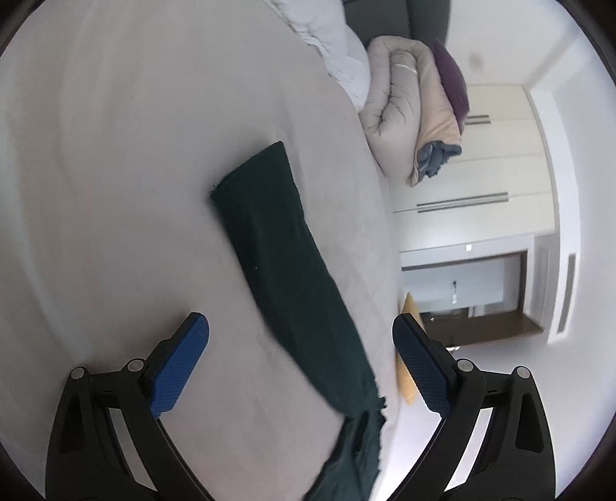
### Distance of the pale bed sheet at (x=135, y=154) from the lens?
roughly 10.0 cm

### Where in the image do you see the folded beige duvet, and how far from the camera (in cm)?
(x=400, y=116), 83.1 cm

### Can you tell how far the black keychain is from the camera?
no black keychain in view

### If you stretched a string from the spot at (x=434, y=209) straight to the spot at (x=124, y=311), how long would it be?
roughly 236.6 cm

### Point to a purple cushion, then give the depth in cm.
(x=454, y=77), 71.8 cm

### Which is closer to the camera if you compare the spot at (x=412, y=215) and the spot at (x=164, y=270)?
the spot at (x=164, y=270)

